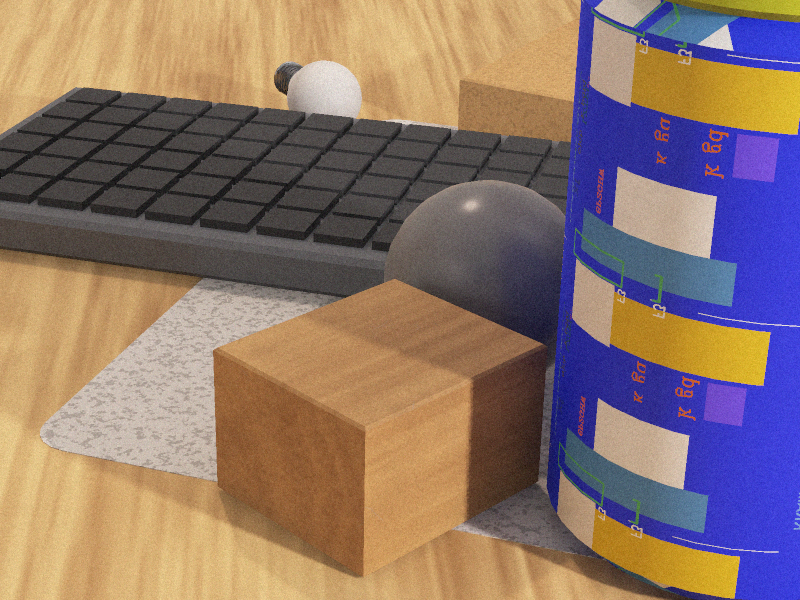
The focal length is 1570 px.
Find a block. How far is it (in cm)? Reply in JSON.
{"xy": [378, 421], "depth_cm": 33.9}
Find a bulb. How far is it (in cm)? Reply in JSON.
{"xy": [319, 88], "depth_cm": 60.4}
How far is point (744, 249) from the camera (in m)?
0.306
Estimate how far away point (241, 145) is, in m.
0.561
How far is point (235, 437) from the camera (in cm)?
37.3
